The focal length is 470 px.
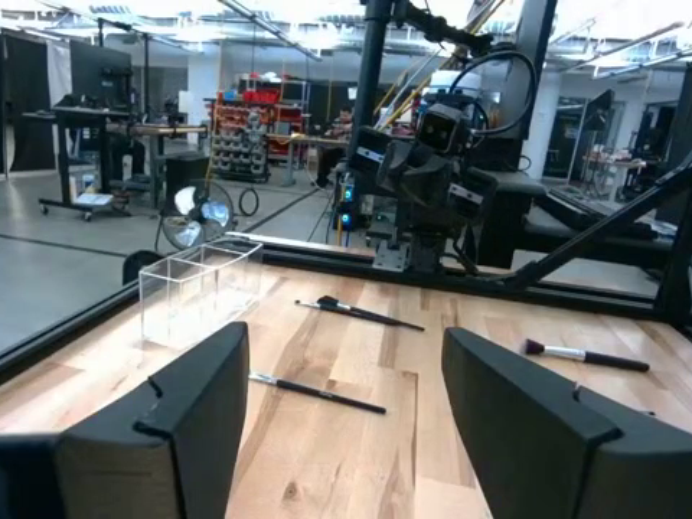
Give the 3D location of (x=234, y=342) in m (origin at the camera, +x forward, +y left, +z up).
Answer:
(0.092, 0.022, -0.017)

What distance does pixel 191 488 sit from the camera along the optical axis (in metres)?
0.066

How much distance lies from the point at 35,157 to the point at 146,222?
144.8 centimetres

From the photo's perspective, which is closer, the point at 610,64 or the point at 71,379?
the point at 71,379

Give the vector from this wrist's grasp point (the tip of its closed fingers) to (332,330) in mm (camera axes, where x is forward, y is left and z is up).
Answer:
(330, 15, -47)

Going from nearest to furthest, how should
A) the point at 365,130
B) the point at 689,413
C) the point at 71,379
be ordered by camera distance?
the point at 71,379 → the point at 689,413 → the point at 365,130

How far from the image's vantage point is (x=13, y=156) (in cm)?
356.1

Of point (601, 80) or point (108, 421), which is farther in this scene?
point (601, 80)

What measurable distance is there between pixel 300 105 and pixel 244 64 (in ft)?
2.077

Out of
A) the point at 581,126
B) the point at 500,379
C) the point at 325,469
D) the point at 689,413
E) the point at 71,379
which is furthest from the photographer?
the point at 581,126

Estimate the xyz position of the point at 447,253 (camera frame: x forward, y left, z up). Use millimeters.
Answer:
(664, -140, 9)

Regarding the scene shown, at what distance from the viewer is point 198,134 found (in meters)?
3.603

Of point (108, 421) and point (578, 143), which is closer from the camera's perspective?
point (108, 421)

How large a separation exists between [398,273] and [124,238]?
2668 mm

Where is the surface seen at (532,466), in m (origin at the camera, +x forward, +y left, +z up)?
(0.074, -0.029, -0.032)

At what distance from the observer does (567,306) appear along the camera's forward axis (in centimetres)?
54.3

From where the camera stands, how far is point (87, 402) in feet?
1.039

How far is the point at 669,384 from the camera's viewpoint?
16.16 inches

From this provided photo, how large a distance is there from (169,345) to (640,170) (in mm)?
3685

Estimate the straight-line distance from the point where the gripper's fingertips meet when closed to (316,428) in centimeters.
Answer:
23.1

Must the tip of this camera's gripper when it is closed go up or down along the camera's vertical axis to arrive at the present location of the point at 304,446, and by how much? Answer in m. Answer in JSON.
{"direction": "down", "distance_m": 0.102}

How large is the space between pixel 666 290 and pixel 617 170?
3243mm

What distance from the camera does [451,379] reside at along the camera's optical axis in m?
0.101

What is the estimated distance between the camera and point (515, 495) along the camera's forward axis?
0.260ft

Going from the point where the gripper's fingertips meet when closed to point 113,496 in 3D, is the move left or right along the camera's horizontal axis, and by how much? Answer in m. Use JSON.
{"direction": "left", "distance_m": 0.024}

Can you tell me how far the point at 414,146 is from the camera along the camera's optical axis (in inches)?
21.44

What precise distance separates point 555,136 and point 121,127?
3252 millimetres
